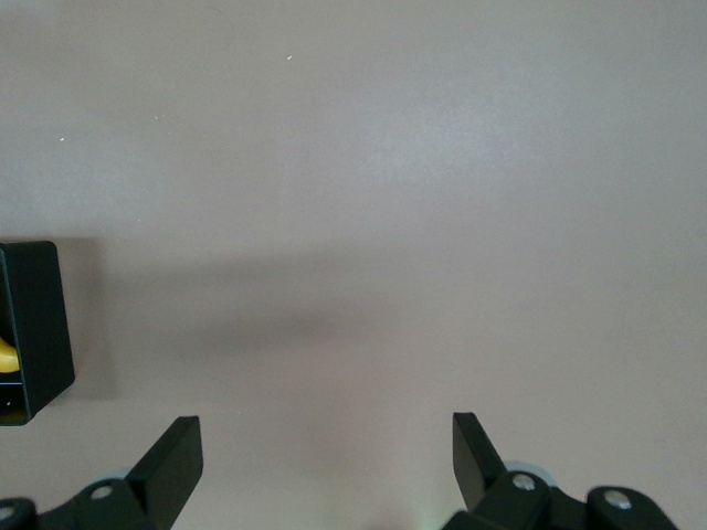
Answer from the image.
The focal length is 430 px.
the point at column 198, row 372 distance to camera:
0.64 meters.
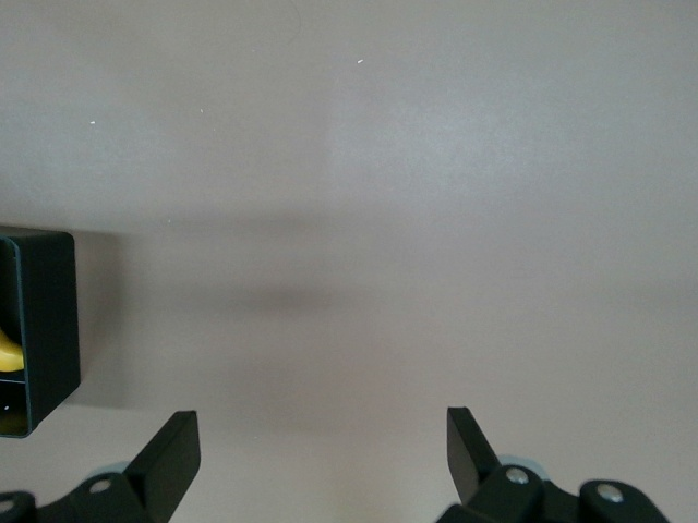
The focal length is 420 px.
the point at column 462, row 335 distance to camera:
0.55 meters.
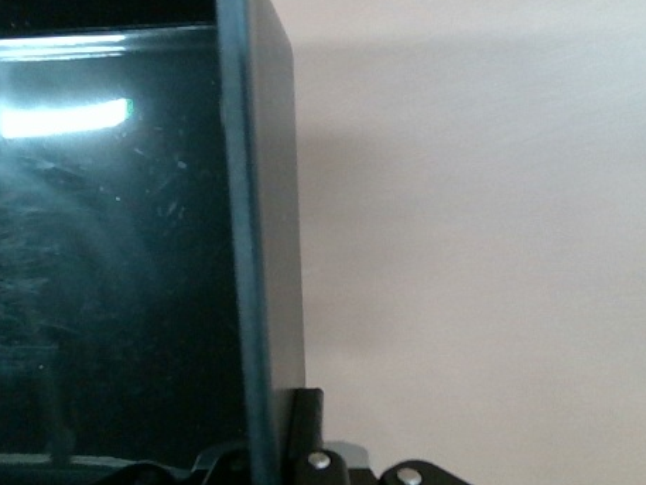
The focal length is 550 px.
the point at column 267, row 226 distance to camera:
0.09 meters.
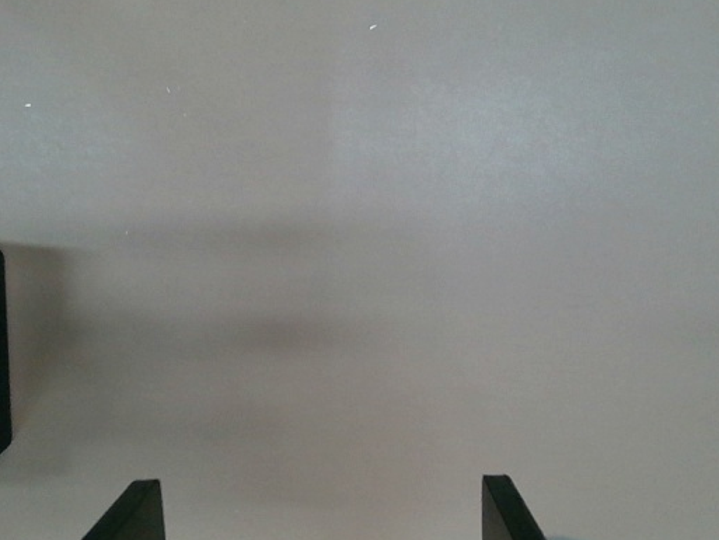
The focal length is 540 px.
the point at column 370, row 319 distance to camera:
0.54 meters.
